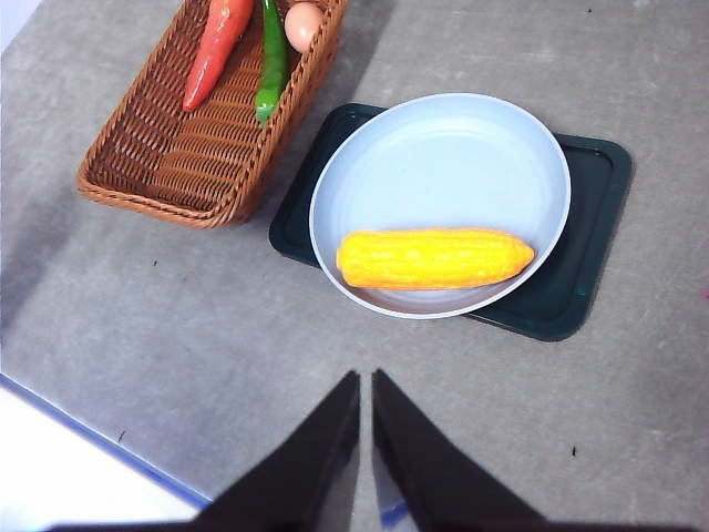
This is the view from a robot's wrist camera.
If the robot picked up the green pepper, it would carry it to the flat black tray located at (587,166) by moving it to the right in the frame.
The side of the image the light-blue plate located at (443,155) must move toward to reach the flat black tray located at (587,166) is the right.
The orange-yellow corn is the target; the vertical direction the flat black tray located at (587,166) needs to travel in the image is down.
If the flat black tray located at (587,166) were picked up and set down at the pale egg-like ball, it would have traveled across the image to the left.
